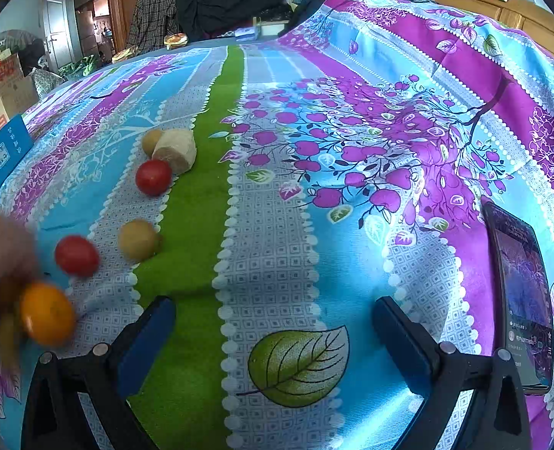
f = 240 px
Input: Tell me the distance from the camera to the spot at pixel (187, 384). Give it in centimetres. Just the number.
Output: 7.5
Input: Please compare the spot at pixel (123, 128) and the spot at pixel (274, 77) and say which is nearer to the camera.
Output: spot at pixel (123, 128)
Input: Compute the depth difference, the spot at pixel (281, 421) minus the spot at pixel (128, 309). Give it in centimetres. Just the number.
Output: -2.8
